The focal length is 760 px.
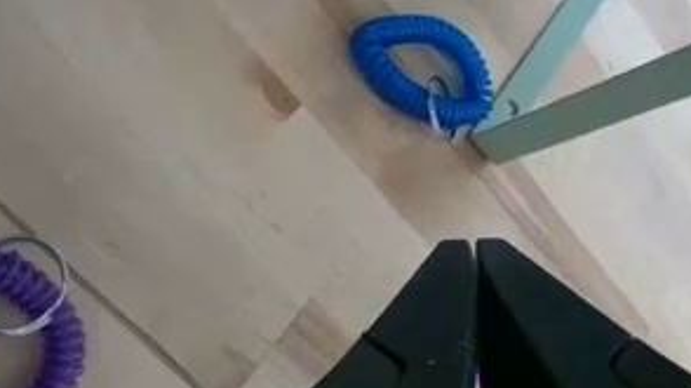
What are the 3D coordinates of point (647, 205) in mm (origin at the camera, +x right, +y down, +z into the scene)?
(139, 5, 343)

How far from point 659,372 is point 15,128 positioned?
0.185m

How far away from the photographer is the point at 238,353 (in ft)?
0.760

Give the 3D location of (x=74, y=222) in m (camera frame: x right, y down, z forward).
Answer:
(-0.072, 0.007, 0.213)

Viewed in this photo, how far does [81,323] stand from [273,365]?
6.0 cm

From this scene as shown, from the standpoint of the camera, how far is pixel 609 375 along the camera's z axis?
6.7 cm

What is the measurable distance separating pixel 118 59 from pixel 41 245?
2.23 inches

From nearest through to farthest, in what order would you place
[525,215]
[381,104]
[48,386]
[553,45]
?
1. [48,386]
2. [381,104]
3. [525,215]
4. [553,45]

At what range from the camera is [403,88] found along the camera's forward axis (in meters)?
0.268

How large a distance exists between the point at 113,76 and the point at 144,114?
1.3 centimetres

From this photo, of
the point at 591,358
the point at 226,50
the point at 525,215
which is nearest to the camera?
the point at 591,358

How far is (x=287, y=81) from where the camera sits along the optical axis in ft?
0.835

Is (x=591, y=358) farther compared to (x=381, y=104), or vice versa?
(x=381, y=104)

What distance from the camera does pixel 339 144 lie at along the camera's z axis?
261 mm

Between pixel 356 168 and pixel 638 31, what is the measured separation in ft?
0.605

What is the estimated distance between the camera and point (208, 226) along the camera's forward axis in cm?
23.2

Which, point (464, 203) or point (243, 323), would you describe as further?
point (464, 203)

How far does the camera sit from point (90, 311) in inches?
8.33

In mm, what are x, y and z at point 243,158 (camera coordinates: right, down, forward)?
(-31, -11, 241)

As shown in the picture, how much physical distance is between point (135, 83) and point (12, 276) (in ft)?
0.211

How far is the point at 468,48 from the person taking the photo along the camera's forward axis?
285 mm

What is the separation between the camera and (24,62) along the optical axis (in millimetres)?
212

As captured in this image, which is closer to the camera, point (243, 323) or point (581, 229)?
point (243, 323)
